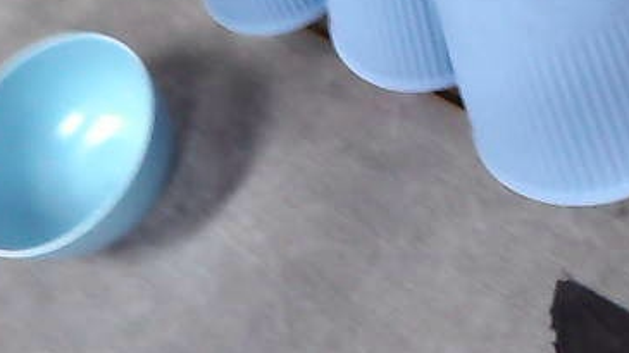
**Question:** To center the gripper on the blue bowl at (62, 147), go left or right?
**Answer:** Pretty sure it's left.

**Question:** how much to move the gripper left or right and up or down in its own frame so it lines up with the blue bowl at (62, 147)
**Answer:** It's 112 millimeters left and 95 millimeters down.

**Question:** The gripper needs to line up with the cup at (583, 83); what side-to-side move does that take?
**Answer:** It comes to 93 millimeters right.

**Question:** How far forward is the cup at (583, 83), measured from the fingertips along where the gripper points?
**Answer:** Around 115 millimeters forward.

